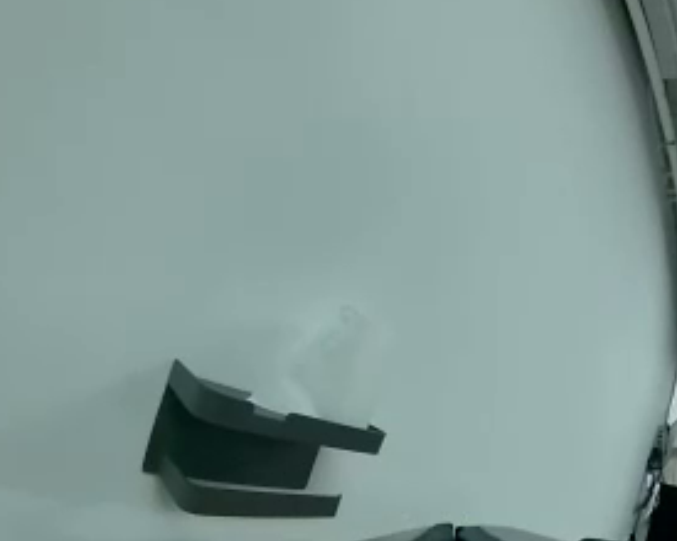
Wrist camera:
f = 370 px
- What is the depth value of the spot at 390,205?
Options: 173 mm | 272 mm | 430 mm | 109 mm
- 430 mm
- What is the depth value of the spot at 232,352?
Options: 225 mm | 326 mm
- 326 mm
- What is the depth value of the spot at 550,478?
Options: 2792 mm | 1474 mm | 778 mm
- 778 mm
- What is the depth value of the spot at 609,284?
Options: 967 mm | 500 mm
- 967 mm
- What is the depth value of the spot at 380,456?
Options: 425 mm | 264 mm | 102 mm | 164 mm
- 425 mm
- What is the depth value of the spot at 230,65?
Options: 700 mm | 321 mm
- 321 mm
